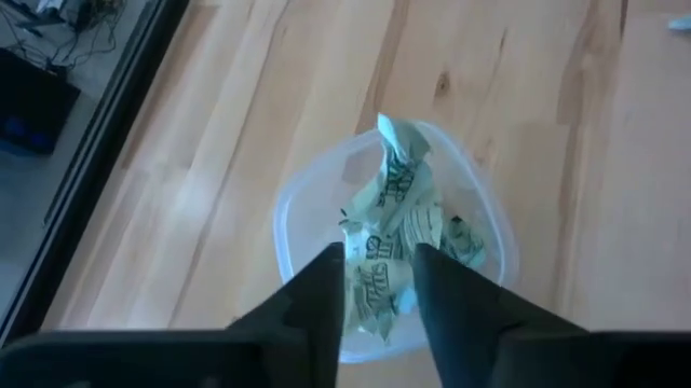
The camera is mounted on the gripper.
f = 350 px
Query: How far off is point 446,224 from whoever took this picture?
[A] 3.7 centimeters
[B] 15.1 centimeters
[C] 7.5 centimeters
Result: [B] 15.1 centimeters
Query: How far off is point 36,106 from whoever took this picture?
[A] 23.7 centimeters
[B] 47.8 centimeters
[C] 194.7 centimeters
[D] 96.5 centimeters
Result: [C] 194.7 centimeters
Query: How far off is point 273,304 from whoever took this picture?
[A] 3.1 centimeters
[B] 32.1 centimeters
[C] 14.7 centimeters
[D] 6.7 centimeters
Result: [D] 6.7 centimeters
Query: How far off is point 473,65 from whoever took this picture?
[A] 71.5 centimeters
[B] 46.9 centimeters
[C] 30.8 centimeters
[D] 20.2 centimeters
Result: [D] 20.2 centimeters
Query: How far off is point 81,100 from whoever took this picture?
[A] 206.6 centimeters
[B] 393.5 centimeters
[C] 749.3 centimeters
[D] 108.5 centimeters
Result: [A] 206.6 centimeters
Query: How far off is point 113,123 from whoever took this picture?
[A] 15.4 centimeters
[B] 30.9 centimeters
Result: [B] 30.9 centimeters
Query: camera to point 8,154 distance pls
[A] 315.5 centimeters
[B] 220.0 centimeters
Result: [B] 220.0 centimeters
Query: How far are point 81,100 and point 113,123 from each other?
[A] 1027.1 centimeters
[B] 2171.6 centimeters
[C] 485.8 centimeters
[D] 229.7 centimeters
Result: [D] 229.7 centimeters
